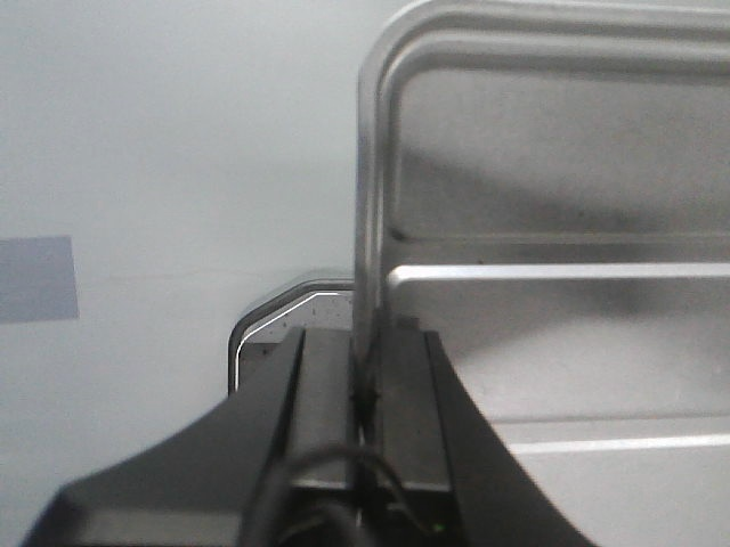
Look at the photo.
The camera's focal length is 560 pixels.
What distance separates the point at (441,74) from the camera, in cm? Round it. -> roughly 13 cm
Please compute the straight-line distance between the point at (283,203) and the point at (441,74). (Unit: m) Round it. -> roughly 0.87 m
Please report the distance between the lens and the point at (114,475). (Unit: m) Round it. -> roughly 0.07 m
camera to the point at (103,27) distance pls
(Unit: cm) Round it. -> roughly 85 cm
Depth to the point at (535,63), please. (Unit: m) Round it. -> roughly 0.13 m
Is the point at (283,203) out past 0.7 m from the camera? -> yes
